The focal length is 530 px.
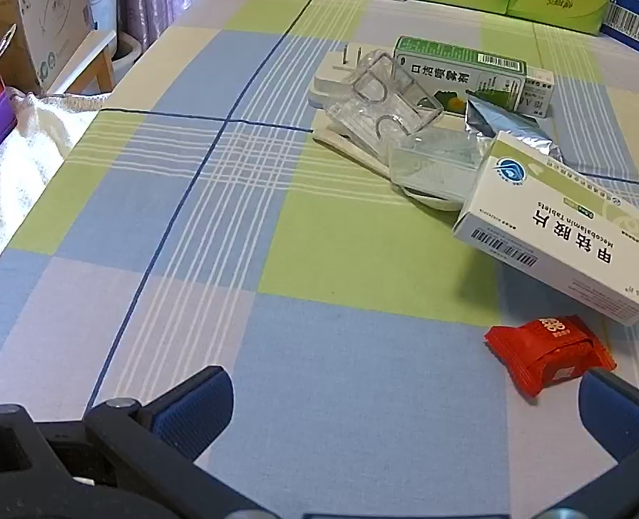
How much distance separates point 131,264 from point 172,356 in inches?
2.77

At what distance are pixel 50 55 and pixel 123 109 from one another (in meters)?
0.926

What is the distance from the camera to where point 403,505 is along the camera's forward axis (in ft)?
0.641

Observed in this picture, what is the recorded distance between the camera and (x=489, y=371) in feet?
0.780

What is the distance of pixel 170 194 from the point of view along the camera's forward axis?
32.9 centimetres

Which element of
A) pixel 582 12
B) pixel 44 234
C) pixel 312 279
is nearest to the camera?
pixel 312 279

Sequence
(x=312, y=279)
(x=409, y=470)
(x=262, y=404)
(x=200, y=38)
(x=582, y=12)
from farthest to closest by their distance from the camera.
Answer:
(x=582, y=12) → (x=200, y=38) → (x=312, y=279) → (x=262, y=404) → (x=409, y=470)

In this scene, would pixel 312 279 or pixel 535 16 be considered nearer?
pixel 312 279

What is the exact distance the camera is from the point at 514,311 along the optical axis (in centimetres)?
26.1

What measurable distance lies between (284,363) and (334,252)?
76mm

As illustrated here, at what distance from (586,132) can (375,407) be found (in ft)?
1.030

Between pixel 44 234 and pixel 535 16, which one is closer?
pixel 44 234

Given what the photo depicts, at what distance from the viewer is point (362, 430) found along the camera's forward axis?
21.9 centimetres

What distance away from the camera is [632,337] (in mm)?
250

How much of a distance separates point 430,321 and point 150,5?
5.538ft

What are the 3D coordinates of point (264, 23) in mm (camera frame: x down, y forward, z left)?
(-245, 518, 65)

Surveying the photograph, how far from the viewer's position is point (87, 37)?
4.236ft

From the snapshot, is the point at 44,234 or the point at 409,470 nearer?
the point at 409,470

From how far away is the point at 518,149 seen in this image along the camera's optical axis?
0.244 m

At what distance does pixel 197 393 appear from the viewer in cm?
11.8

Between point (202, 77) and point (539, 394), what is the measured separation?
370 millimetres

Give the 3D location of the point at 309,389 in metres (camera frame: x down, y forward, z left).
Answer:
(0.058, 0.234, 0.006)

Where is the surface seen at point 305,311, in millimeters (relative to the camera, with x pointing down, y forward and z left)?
(26, 265, 7)
